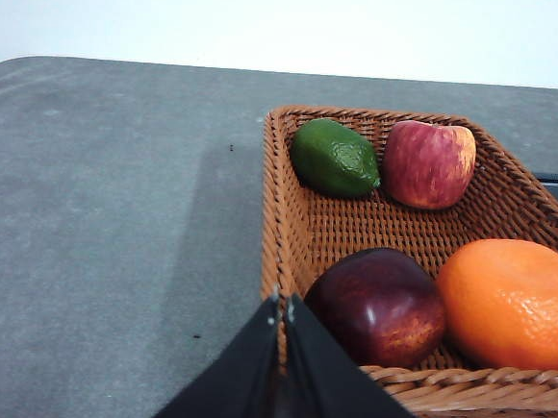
> Need the farther of the red-and-yellow apple at (428, 164) and the dark red fruit at (379, 306) from the camera.
The red-and-yellow apple sits farther back.
> What is the distance between the camera and the point at (465, 152)? Answer in millimetres.
That's 332 mm.
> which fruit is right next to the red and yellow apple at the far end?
the green one
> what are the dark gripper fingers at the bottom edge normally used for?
grabbing and holding things
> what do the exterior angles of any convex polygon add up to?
taking one at each corner, they always add up to 360 degrees.
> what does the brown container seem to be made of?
woven wicker
